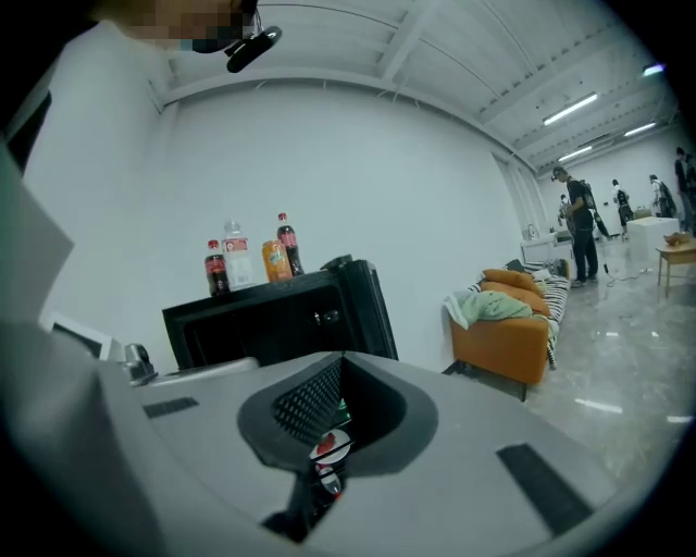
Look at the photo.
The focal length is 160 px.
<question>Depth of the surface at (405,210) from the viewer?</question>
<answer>approximately 108.7 cm</answer>
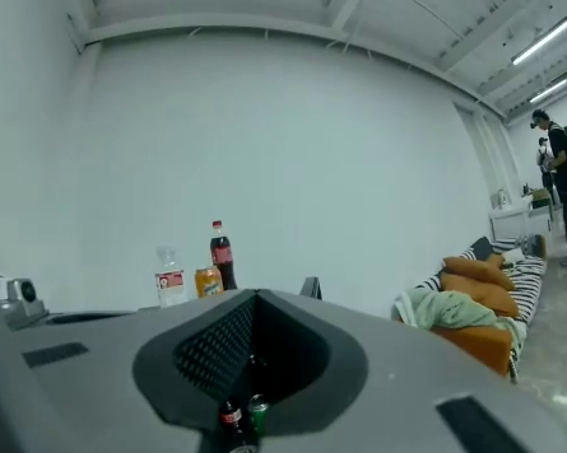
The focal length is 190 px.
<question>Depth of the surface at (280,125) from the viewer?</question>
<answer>approximately 103.5 cm</answer>
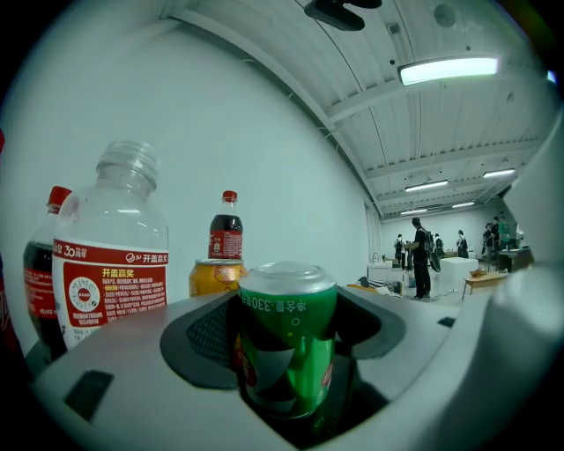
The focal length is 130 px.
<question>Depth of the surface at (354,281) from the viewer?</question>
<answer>approximately 174.6 cm</answer>
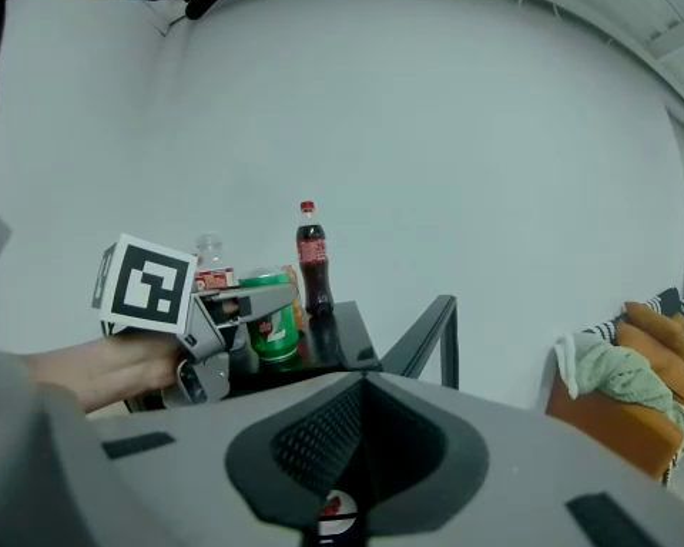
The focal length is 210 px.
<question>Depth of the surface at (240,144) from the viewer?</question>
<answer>approximately 75.6 cm</answer>
